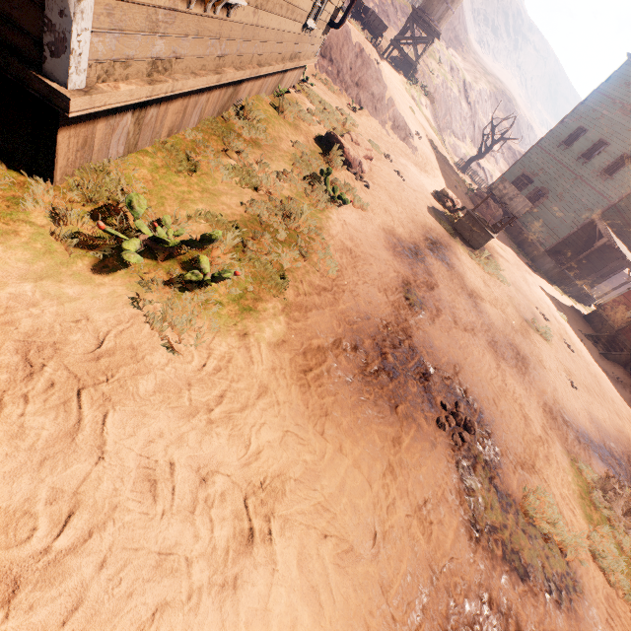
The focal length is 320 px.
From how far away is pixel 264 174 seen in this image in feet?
17.8

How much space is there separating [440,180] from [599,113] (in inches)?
511

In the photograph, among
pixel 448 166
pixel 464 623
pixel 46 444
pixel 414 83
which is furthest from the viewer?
pixel 414 83

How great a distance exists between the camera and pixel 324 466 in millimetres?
2928

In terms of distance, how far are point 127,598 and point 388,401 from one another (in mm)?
3049

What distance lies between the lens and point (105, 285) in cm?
272

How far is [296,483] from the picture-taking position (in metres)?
2.67

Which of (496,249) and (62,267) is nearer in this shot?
(62,267)

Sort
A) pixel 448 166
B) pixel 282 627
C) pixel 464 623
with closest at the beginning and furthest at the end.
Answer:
pixel 282 627, pixel 464 623, pixel 448 166

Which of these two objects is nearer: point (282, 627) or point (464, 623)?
point (282, 627)

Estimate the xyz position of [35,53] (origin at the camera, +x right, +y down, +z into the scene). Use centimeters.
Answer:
(-197, -184, 222)

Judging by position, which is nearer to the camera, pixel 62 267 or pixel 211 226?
pixel 62 267

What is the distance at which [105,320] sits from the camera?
8.35 ft

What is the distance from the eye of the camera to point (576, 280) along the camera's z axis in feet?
71.8

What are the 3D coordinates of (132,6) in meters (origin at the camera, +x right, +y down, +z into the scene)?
(-1.43, -2.41, 2.46)

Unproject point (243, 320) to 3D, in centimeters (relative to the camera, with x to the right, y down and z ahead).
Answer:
(-77, 6, 337)

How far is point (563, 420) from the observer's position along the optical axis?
6.96 meters

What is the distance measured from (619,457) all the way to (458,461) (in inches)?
270

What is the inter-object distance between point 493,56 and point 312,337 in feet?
335

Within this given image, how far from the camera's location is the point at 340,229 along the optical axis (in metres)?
6.31

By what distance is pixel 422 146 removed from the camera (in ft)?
59.6

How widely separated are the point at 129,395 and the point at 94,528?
819 millimetres

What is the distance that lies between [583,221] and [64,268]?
25.8 metres
